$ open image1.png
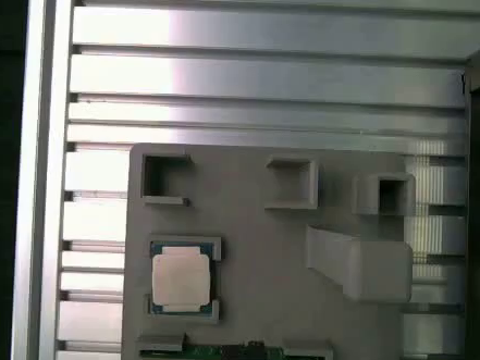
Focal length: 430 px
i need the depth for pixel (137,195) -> around 33.7 cm
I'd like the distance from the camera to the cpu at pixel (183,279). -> around 32.0 cm
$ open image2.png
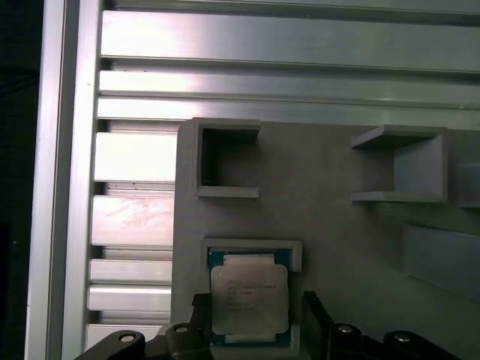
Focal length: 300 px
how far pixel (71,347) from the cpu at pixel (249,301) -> around 11.7 cm
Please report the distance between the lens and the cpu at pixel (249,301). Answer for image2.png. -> around 16.3 cm
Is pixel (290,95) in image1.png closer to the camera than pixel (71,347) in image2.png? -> nope
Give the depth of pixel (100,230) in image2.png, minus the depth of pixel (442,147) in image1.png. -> -17.1 cm
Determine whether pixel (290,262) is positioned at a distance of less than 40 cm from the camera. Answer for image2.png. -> yep
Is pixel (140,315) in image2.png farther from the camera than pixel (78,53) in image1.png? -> nope
